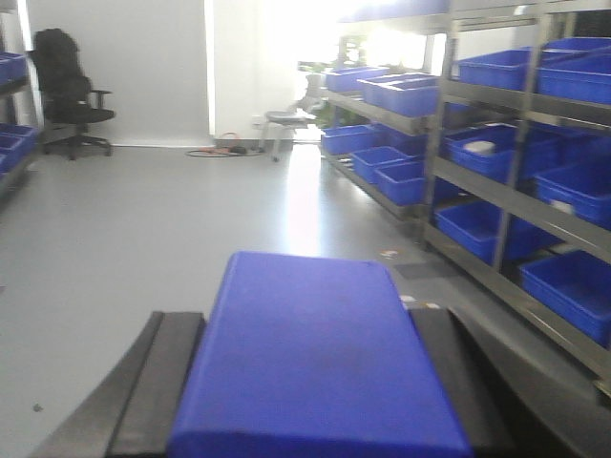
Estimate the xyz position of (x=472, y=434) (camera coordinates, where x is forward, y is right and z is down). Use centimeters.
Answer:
(7.4, 2.6, 3.5)

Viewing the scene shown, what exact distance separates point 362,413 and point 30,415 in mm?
1681

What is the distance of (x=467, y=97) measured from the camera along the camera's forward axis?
229.8 centimetres

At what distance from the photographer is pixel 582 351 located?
5.368 feet

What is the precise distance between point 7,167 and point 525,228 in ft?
9.918

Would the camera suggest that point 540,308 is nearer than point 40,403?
No

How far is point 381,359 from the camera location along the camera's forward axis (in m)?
0.084

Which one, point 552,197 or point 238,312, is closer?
point 238,312

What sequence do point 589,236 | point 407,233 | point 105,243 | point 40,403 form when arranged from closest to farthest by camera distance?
point 40,403 < point 589,236 < point 105,243 < point 407,233

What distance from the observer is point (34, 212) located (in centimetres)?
299.2

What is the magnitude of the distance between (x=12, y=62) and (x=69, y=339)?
7.659ft

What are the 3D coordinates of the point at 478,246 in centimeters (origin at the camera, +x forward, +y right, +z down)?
(222.4, 82.3, 16.5)

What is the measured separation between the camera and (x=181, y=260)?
2.457 m

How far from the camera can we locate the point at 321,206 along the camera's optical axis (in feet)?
11.168

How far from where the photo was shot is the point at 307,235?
2877 mm

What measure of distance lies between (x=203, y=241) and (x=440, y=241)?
1332mm

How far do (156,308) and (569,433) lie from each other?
2.102 meters

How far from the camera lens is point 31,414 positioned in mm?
1413

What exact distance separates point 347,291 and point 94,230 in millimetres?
2951

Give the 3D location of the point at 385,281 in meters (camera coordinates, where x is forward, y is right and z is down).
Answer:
(0.109, 0.019, 0.016)

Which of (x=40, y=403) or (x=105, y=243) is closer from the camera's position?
(x=40, y=403)

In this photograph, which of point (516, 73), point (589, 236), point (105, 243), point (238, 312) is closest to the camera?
point (238, 312)

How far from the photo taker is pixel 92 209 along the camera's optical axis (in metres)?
3.102
